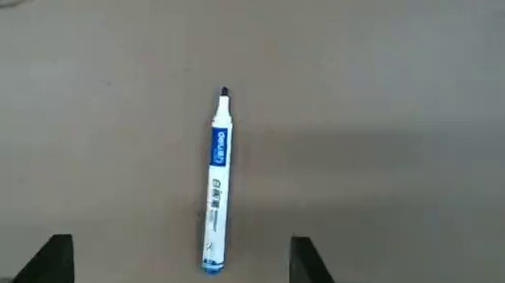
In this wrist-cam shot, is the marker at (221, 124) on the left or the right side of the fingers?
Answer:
The answer is right.
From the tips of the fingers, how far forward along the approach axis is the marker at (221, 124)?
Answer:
About 13.5 cm along the axis.
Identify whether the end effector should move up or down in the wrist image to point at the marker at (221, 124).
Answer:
Up, in the image.
